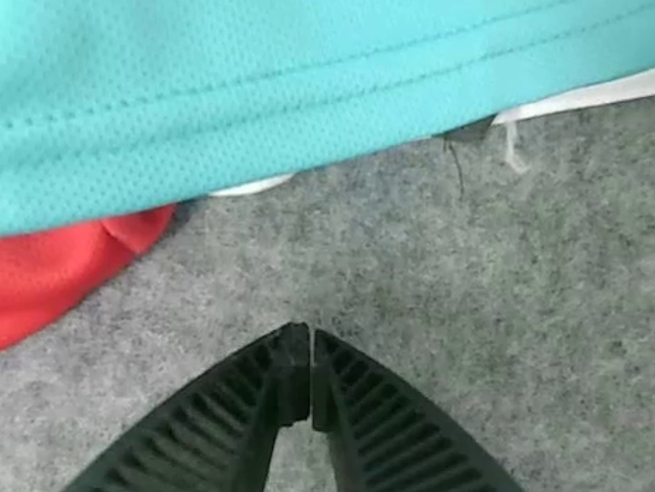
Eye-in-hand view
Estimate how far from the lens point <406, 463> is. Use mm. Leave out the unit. 93
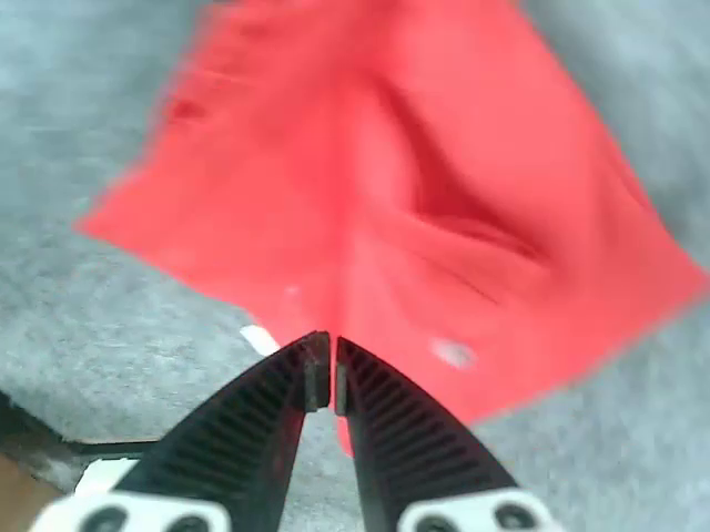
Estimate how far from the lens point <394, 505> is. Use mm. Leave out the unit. 78
